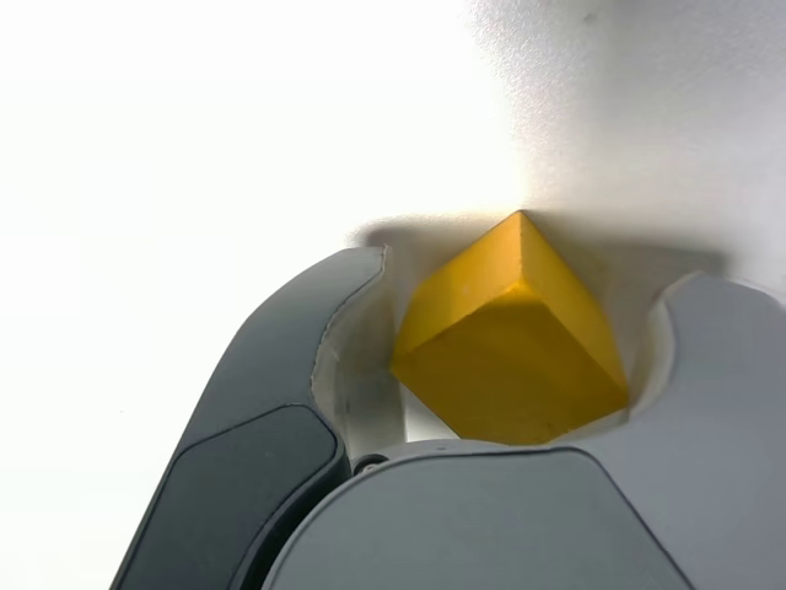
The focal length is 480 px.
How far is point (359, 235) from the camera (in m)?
0.143
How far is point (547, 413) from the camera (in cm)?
11.4
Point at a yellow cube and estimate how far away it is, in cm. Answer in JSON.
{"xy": [506, 349], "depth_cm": 10.7}
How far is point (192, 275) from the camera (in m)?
0.167
